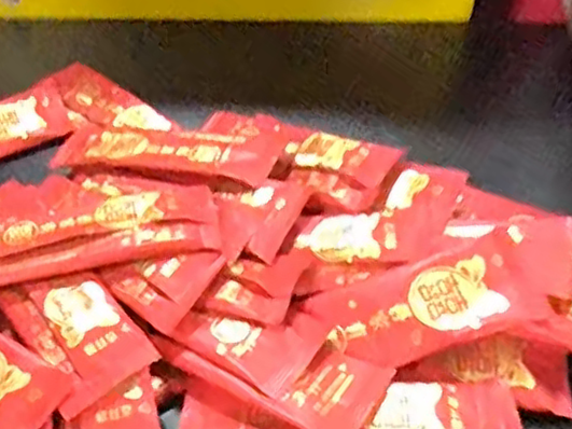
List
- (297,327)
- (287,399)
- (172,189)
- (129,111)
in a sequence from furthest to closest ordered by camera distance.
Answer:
(129,111) > (172,189) > (297,327) > (287,399)

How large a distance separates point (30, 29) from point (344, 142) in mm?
306

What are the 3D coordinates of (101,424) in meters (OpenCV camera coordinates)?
(-0.079, 0.090, 0.304)

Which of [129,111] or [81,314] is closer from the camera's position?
[81,314]

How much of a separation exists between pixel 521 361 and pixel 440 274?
52 mm

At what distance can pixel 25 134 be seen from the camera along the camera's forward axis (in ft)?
1.520

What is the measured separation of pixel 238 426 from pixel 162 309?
63 mm

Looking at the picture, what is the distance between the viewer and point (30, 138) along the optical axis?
0.462 metres

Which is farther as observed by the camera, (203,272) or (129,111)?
(129,111)

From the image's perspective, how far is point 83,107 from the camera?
48.4 cm

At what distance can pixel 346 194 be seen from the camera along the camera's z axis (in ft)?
1.288

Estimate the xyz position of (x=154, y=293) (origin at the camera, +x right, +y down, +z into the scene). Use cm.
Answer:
(-6.3, 3.8, 33.9)

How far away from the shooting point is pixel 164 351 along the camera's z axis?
328 millimetres

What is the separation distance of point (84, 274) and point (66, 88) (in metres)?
0.200

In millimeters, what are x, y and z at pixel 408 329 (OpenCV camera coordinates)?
(55, 52, 335)

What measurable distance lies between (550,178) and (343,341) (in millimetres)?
181

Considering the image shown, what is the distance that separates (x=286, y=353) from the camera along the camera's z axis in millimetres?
329

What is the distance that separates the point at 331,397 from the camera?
0.311m

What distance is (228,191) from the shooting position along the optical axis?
0.385 metres

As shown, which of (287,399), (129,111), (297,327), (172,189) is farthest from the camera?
(129,111)

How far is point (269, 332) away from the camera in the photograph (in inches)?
13.19

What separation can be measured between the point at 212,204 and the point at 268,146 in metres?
0.058

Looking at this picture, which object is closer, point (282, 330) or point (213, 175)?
point (282, 330)
